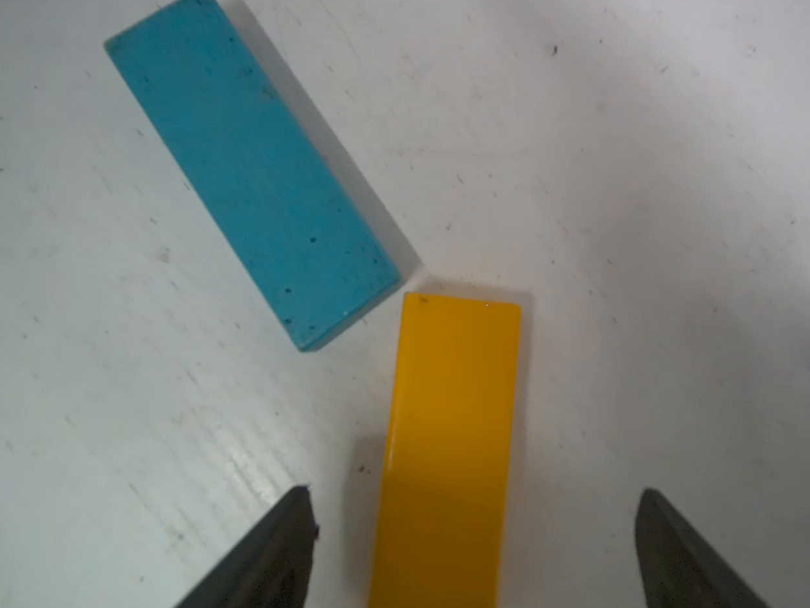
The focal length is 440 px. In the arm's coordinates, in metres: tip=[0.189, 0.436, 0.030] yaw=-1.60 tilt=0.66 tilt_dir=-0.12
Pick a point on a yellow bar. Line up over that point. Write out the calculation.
Yellow bar: pixel (446, 451)
Going straight down, the gripper lands at: (467, 508)
Error right in the picture ≈ -0.005 m
Error up in the picture ≈ 0.012 m
Picture right, in the arm's axes = (cos(yaw), sin(yaw)) = (cos(-1.60), sin(-1.60)) = (-0.029, -1.000)
Picture up, in the arm's axes = (-sin(yaw), cos(yaw)) = (1.000, -0.029)
Move = error right × picture right + error up × picture up = -0.005 × (-0.029, -1.000) + 0.012 × (1.000, -0.029) = (0.012, 0.005) m
Target = tip + move = (0.189, 0.436) + (0.012, 0.005) = (0.201, 0.441) m
Distance to move = √(0.012² + 0.005²) = 0.013 m
Already lined up (within 0.02 m)? 0.013 < 0.02, so yes
